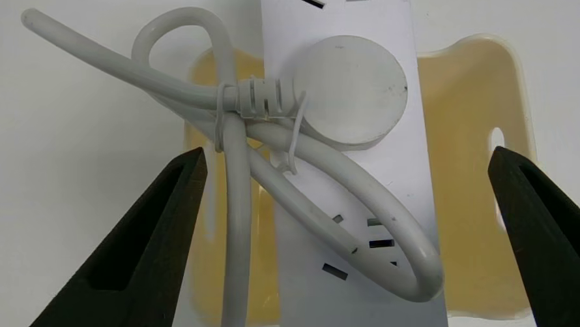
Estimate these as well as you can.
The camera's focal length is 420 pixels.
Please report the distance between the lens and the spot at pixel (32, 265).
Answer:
Somewhere near 27 cm.
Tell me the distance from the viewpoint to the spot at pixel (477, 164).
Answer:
Around 27 cm.
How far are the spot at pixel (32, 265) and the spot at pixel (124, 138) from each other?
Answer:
My estimate is 10 cm.
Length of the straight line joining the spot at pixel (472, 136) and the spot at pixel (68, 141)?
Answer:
Approximately 27 cm.
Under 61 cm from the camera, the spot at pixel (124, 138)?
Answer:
Yes
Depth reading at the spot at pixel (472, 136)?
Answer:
Roughly 27 cm from the viewpoint.
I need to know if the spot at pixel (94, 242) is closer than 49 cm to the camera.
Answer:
Yes
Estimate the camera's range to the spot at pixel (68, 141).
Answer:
It's about 29 cm away.
